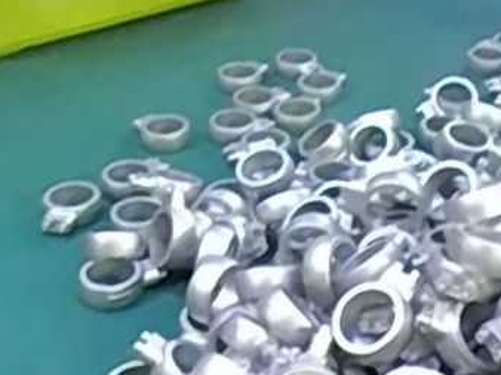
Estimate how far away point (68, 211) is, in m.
0.438
